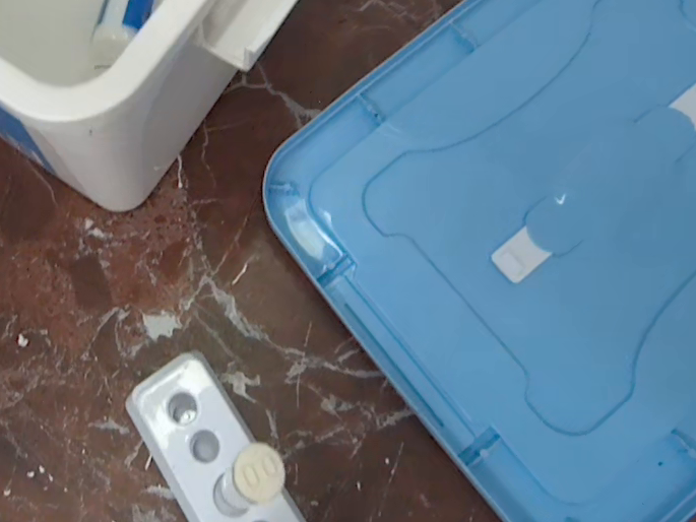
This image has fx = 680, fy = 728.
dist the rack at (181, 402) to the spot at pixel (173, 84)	13.9 cm
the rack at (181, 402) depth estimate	32.2 cm
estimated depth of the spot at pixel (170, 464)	31.3 cm
